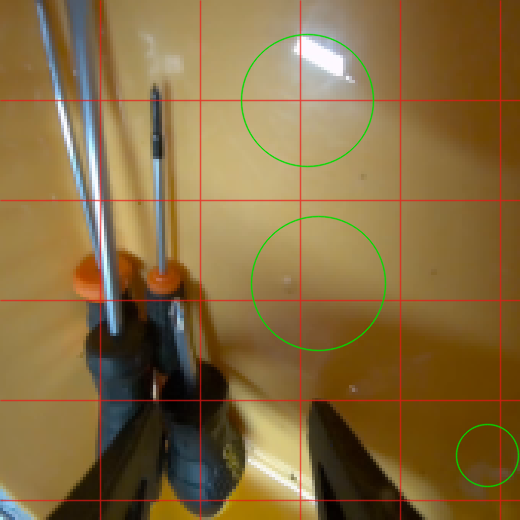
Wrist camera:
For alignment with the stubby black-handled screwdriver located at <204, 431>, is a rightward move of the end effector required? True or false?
False
